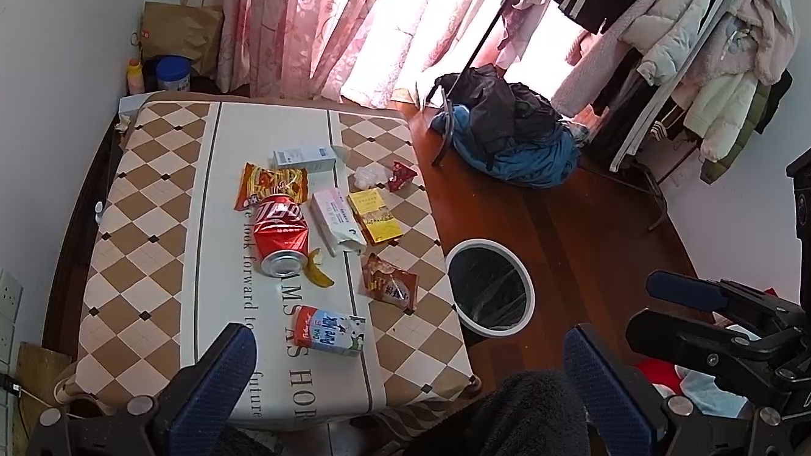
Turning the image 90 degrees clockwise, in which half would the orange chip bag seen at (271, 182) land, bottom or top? top
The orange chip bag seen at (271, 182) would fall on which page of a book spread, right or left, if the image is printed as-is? left
